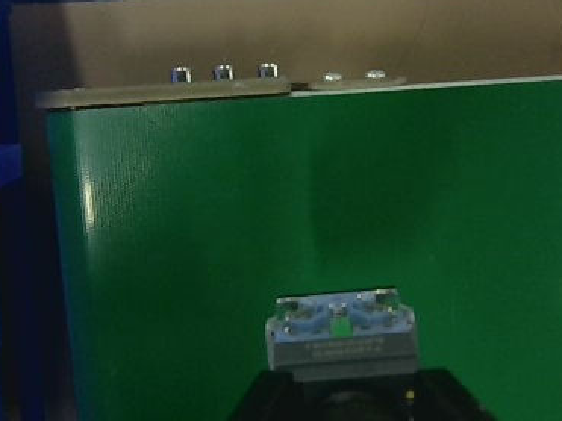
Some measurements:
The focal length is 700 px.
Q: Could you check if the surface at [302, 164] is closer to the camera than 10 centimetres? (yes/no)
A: no
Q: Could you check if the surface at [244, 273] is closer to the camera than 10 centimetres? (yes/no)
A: no
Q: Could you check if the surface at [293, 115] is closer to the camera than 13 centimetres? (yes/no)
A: no
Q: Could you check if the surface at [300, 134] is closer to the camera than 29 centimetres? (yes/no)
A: yes
